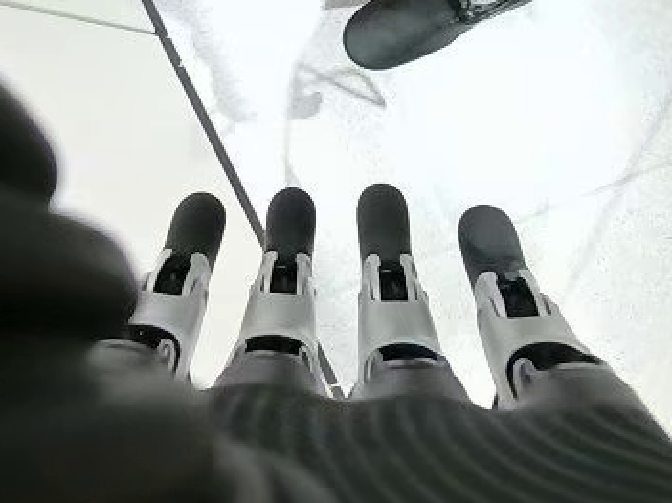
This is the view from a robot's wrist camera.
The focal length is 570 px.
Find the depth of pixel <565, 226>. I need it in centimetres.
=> Its depth is about 55.6 centimetres.
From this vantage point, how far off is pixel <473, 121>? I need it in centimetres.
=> 53.9 centimetres, roughly.
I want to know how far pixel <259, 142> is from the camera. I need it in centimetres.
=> I'd say 56.5 centimetres.
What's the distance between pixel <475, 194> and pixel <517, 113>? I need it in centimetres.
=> Close to 8.2 centimetres.
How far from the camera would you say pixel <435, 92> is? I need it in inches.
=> Approximately 21.1 inches.
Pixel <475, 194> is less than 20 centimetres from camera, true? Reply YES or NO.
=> NO
